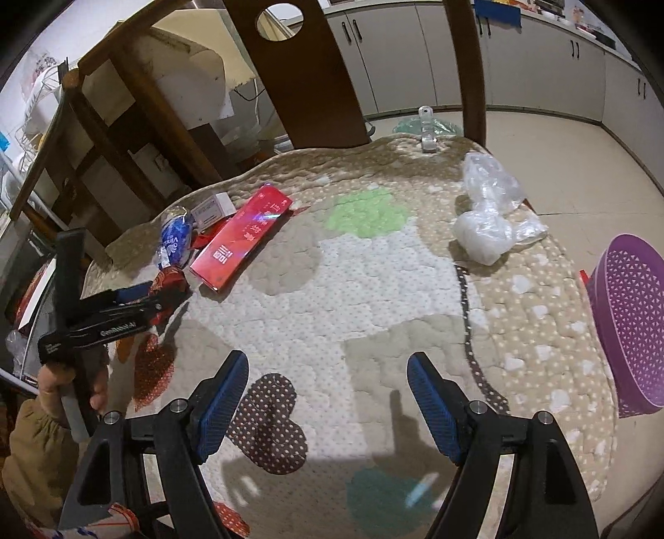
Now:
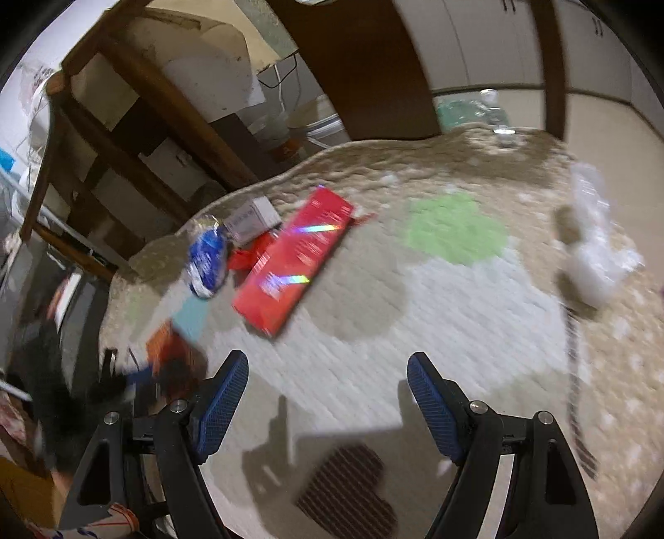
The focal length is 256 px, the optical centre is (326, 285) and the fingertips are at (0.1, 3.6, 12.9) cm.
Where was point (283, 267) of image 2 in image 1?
[232, 242]
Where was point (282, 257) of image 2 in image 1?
[232, 234]
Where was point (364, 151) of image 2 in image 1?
[304, 157]
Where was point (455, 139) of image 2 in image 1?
[381, 147]
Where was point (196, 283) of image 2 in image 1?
[164, 262]
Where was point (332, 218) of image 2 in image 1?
[273, 208]
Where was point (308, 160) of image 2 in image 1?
[261, 164]
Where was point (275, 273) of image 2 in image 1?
[226, 246]
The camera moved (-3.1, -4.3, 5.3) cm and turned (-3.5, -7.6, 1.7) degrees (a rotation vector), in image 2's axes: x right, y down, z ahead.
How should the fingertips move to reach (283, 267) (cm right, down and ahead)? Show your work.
In image 1: (232, 242)
Lens distortion: too large to triangulate
Estimated depth ~ 20.0 cm
Right of the camera = (x - centre x) * depth / focal length = (283 - 326) * 20.0 / 256 = -3.4 cm
Down from the camera = (y - centre y) * depth / focal length = (267 - 285) * 20.0 / 256 = -1.4 cm
From the fingertips = (right, down, depth) - fingertips = (-3.4, -1.4, 20.0) - (0.1, 3.6, 12.9) = (-3.5, -5.0, 7.1) cm
Would the fingertips close on that exact spot? no
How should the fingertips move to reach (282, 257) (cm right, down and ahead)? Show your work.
In image 1: (232, 234)
Lens distortion: too large to triangulate
Estimated depth ~ 20.1 cm
Right of the camera = (x - centre x) * depth / focal length = (282 - 326) * 20.1 / 256 = -3.5 cm
Down from the camera = (y - centre y) * depth / focal length = (257 - 285) * 20.1 / 256 = -2.2 cm
From the fingertips = (right, down, depth) - fingertips = (-3.5, -2.2, 20.1) - (0.1, 3.6, 12.9) = (-3.6, -5.8, 7.2) cm
Would the fingertips close on that exact spot? no
